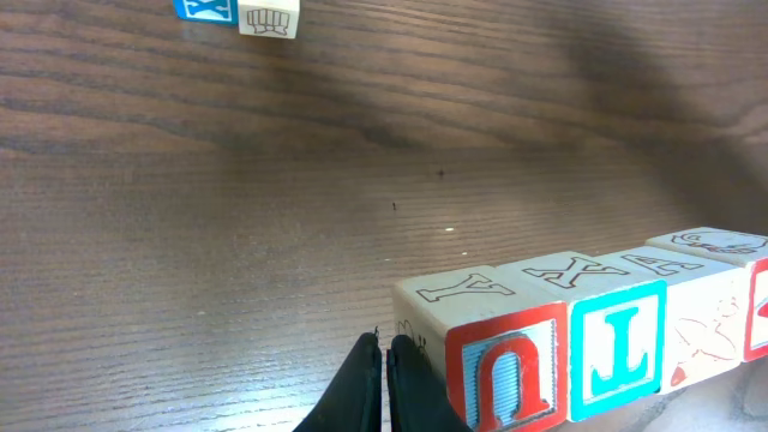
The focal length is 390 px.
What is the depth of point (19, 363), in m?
0.167
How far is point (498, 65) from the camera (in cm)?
26.7
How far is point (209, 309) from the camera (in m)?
0.193
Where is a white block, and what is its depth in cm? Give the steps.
Position in the image: (262, 19)
Edge pixels: (239, 19), (298, 19)
Size in the image = 298 − 239 = 59 px
True size ≈ 3.0 cm
Distance = focal length × true size ÷ size in the image = 390 × 3.0 ÷ 59 = 19.8 cm
